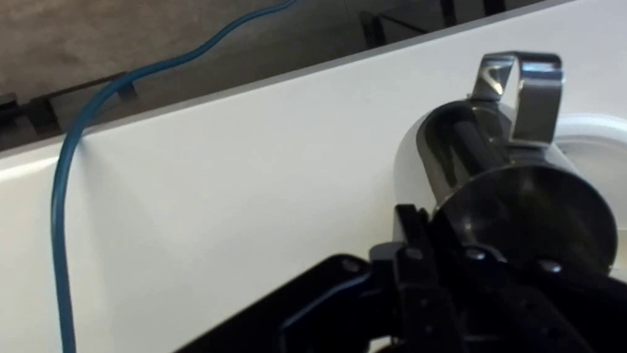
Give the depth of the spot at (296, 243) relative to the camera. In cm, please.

37.5 centimeters

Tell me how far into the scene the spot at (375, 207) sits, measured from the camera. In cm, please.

36.1 centimeters

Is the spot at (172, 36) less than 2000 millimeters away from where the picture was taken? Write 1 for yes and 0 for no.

1

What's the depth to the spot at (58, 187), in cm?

33.4 centimeters

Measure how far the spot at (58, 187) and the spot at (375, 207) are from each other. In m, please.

0.234 meters

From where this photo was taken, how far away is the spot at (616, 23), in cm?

30.7 centimeters

